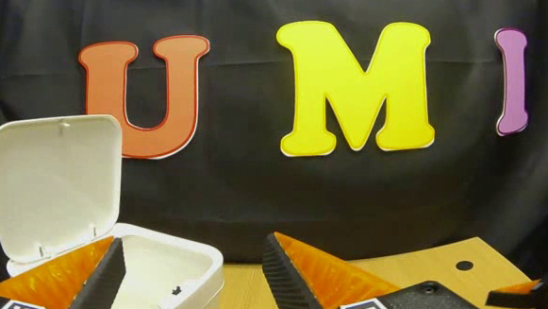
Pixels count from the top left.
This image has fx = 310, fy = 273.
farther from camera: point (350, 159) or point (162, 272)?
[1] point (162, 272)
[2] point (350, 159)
2
